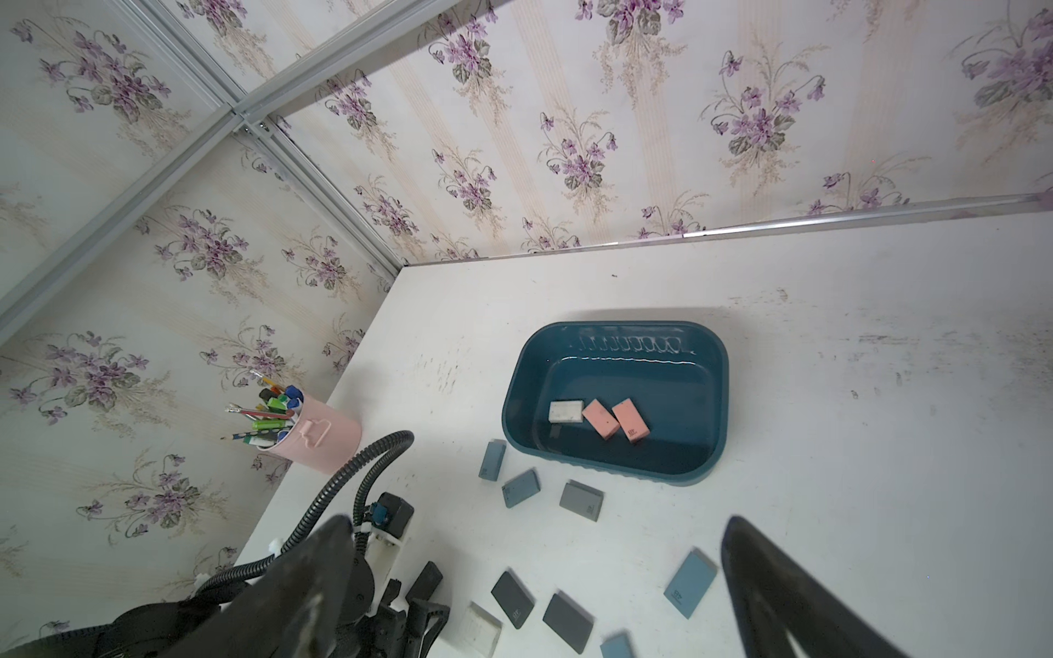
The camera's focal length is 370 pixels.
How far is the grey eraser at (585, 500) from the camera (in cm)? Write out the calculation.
Actual size ≈ 4.4 cm
Edge pixels: (562, 491), (600, 507)
Size in the image = √((600 − 562)² + (507 − 491)²) = 41 px
Depth = focal length × actual size / size in the image = 370 × 4.4 / 41 = 39.7 cm
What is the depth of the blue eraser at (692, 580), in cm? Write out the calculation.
Actual size ≈ 4.7 cm
Edge pixels: (675, 606), (706, 560)
Size in the image = √((706 − 675)² + (606 − 560)²) = 55 px
Depth = focal length × actual size / size in the image = 370 × 4.7 / 55 = 31.6 cm
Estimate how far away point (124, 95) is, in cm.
52.7
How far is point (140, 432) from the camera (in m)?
0.56
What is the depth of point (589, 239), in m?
0.66
